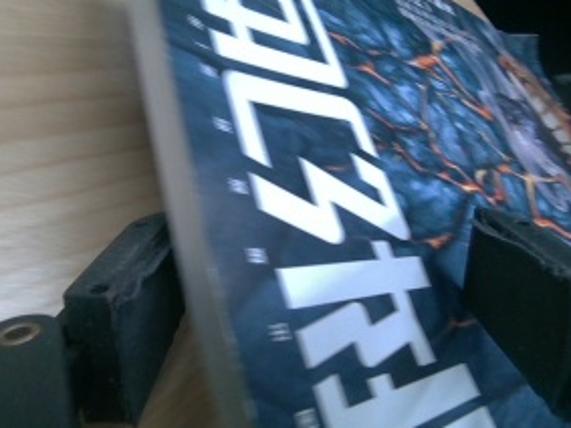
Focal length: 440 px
Q1. Out of the point at <313, 91> and the point at <109, 328>, which is closer in? Tell me briefly.
A1. The point at <109, 328>, by the look of it.

Q2. Can you see whether the magazine located at <356, 154> or the point at <289, 13> is farther from the camera? Tell me briefly.
A2. Farther: the point at <289, 13>

Q3. What's the distance to the point at <461, 154> from the camera position? (Unit: inches) Round it. Tell me briefly.
A3. 6 inches or so.

Q4. What depth would a depth sensor at the camera report for the point at <67, 196>? (Unit: inches) Round it. Tell me briefly.
A4. Somewhere near 5 inches.

Q5. What's the distance to the point at <507, 245> from the camera position? (Unit: inches) Round it. Tell me briefly.
A5. 3 inches or so.

